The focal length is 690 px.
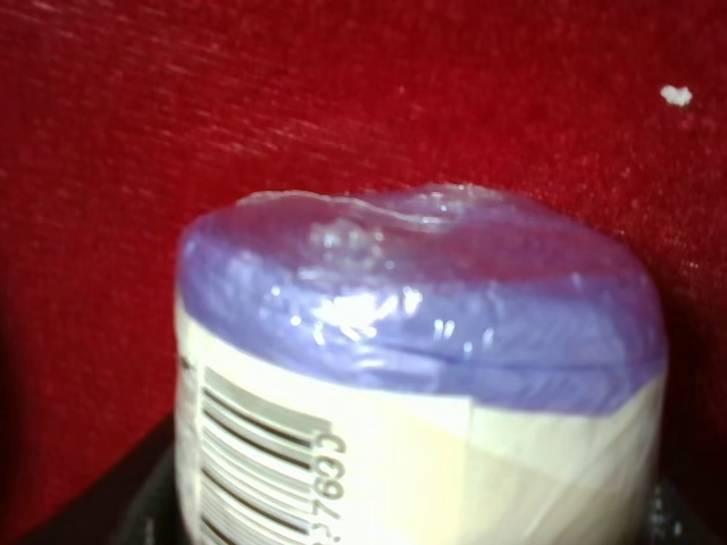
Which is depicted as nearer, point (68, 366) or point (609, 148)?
point (609, 148)

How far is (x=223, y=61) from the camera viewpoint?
12.3 centimetres

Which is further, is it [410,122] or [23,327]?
[23,327]

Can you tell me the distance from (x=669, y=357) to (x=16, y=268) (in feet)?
0.413

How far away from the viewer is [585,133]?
117mm

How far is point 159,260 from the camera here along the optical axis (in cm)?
13.5

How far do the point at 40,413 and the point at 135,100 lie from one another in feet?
0.231

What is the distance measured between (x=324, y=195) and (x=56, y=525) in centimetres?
6.7

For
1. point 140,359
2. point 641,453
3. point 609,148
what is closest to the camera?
point 641,453

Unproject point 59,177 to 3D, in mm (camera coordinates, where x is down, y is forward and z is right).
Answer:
(-18, 134, -59)

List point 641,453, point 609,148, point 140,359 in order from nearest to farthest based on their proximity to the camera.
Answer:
1. point 641,453
2. point 609,148
3. point 140,359

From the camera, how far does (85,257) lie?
0.450ft

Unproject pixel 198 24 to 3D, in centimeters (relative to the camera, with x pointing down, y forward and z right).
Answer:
(-4.4, 12.2, -2.9)

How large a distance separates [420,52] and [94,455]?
3.20 inches

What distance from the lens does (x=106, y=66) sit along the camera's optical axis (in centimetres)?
12.7

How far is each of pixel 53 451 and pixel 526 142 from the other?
117mm

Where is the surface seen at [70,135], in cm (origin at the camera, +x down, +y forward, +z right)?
(-2.6, 13.1, -5.5)

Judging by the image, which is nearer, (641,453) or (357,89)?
(641,453)

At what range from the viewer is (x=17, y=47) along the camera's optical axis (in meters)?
0.128

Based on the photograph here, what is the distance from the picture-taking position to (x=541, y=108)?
11.7cm

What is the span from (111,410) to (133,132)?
58 millimetres

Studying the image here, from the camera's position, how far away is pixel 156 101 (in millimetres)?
127

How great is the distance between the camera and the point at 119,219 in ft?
0.440
